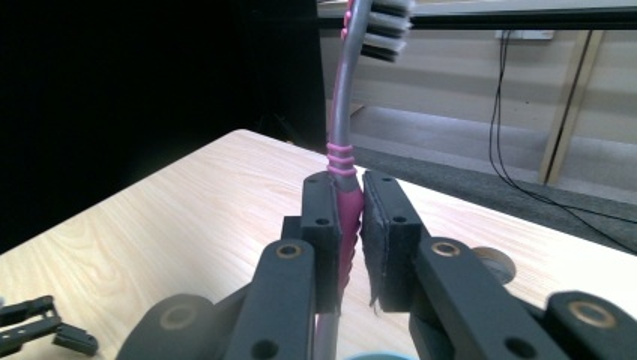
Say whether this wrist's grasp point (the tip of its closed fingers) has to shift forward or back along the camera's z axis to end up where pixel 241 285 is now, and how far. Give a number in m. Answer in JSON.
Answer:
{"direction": "forward", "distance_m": 0.248}

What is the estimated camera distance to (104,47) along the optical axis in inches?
35.01

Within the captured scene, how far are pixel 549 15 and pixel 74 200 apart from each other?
1.332 m

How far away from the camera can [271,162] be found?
575mm

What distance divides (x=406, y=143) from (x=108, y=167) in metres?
1.513

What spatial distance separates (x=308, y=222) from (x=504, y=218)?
0.377 meters

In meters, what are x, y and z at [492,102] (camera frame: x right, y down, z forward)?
(0.729, -0.326, 1.352)

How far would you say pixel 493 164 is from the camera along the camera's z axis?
62.09 inches

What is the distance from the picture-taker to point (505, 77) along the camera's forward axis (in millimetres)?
1264

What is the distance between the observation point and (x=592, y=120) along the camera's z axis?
116.3 cm

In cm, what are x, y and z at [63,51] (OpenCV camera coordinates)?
(-64.5, -32.9, 82.3)

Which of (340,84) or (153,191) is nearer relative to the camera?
(340,84)

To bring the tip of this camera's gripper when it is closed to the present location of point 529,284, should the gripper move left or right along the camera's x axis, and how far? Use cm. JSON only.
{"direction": "right", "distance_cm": 19.2}

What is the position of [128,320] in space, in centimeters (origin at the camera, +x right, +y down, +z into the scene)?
(-20.2, 15.0, 34.7)

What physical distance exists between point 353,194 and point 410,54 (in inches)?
60.15

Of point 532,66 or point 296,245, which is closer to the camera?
point 296,245

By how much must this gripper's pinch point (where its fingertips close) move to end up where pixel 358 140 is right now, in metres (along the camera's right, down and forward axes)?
(0.252, -0.265, 1.958)

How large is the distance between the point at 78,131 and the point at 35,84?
0.460ft

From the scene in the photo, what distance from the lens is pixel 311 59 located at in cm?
137.1

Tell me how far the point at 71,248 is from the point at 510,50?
142.9 centimetres

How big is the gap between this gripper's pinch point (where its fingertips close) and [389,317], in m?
0.232

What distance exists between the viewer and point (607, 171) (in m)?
1.362

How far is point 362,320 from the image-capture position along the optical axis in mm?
304

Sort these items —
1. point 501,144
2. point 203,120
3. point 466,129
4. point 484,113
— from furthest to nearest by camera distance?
point 466,129 → point 501,144 → point 484,113 → point 203,120

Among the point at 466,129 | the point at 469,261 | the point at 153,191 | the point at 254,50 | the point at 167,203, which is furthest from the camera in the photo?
the point at 466,129

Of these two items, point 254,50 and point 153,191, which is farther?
point 254,50

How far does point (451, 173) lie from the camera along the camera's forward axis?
5.370 feet
